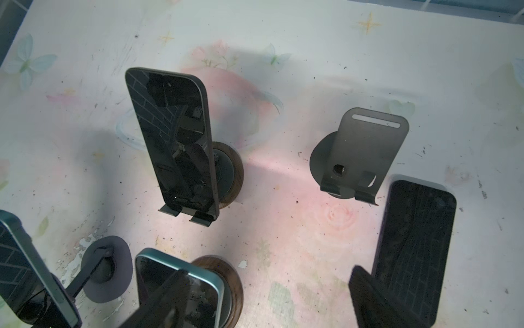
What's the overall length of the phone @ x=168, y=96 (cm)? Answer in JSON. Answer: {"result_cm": 15.3}
